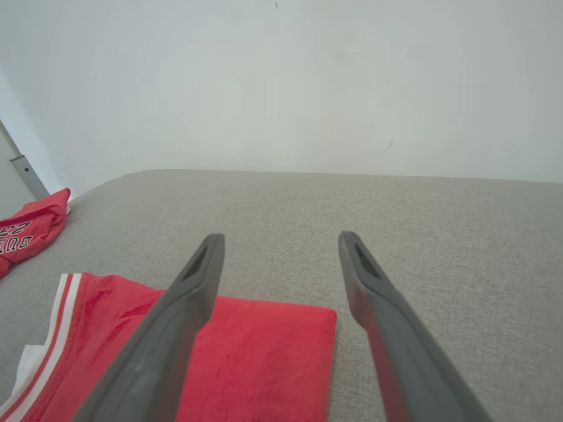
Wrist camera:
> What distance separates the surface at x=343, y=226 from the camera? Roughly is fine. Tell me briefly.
The camera sees the surface at x=343, y=226 at a depth of 29 cm.
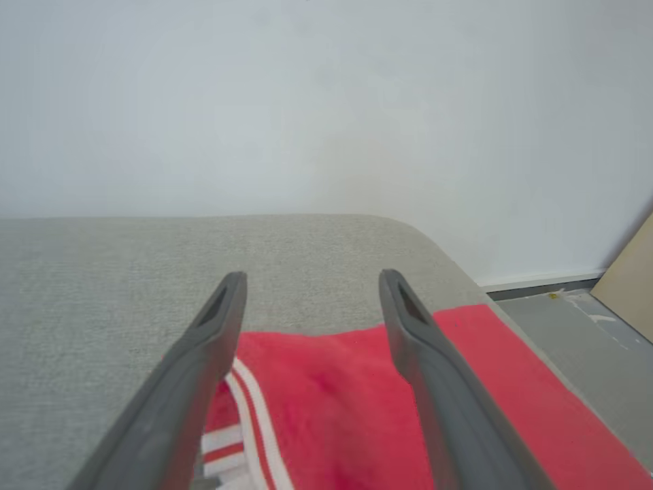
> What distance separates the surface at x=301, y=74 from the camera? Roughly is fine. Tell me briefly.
The camera sees the surface at x=301, y=74 at a depth of 42 cm.
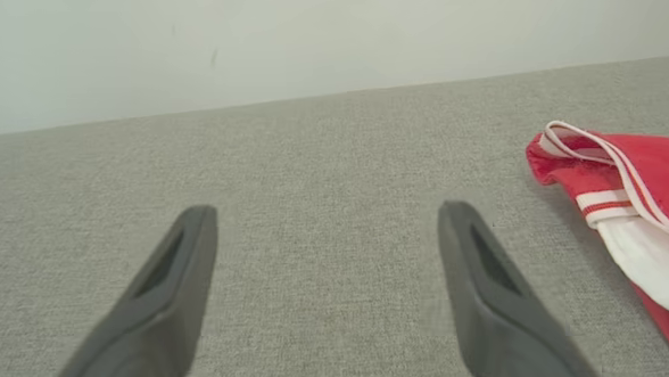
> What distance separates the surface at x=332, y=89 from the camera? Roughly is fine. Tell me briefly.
The camera sees the surface at x=332, y=89 at a depth of 60 cm.
